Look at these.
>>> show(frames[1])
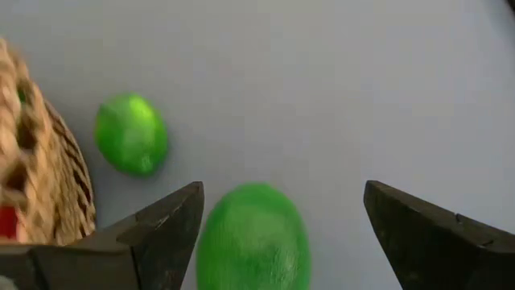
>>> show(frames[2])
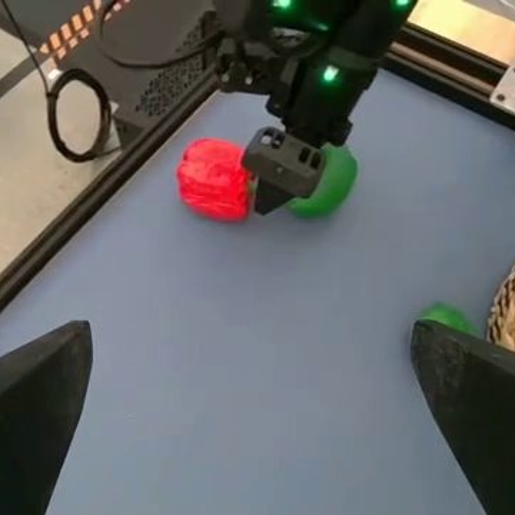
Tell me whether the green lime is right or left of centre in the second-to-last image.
left
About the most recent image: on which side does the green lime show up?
right
